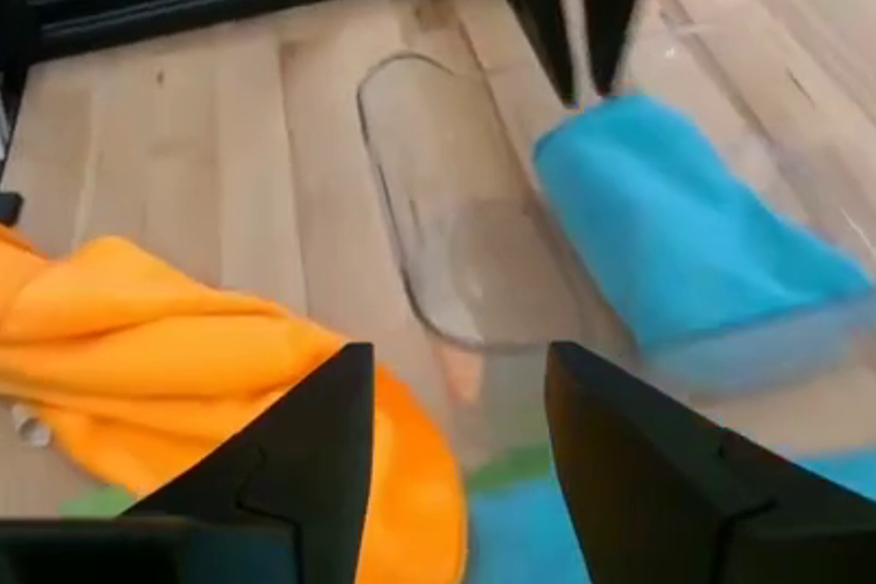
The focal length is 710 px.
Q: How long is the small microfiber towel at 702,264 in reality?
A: 6.7 in
